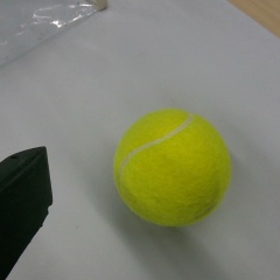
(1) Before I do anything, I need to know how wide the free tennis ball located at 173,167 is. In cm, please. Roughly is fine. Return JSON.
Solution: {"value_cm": 6}
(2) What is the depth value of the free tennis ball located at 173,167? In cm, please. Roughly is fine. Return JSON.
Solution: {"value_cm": 12}
